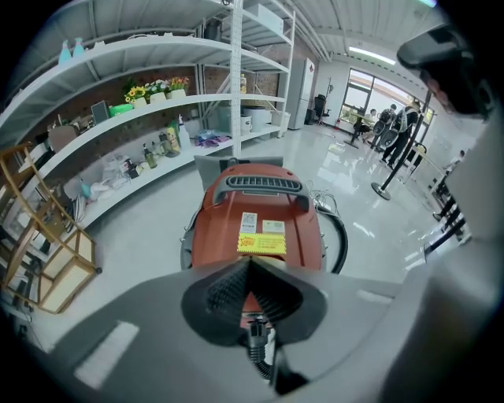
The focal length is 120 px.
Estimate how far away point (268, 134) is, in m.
1.828
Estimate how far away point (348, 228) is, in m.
0.644
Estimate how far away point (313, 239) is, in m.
0.150
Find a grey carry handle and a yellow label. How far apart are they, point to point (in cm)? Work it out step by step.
Grey carry handle: pixel (257, 183), depth ≈ 15.6 cm
Yellow label: pixel (261, 244), depth ≈ 14.5 cm
Difference across the image ≈ 7.8 cm
Depth difference = 15.6 - 14.5 = 1.1 cm
Distance = sqrt(difference across the image^2 + depth difference^2) = sqrt(7.8^2 + 1.1^2) = 7.9 cm
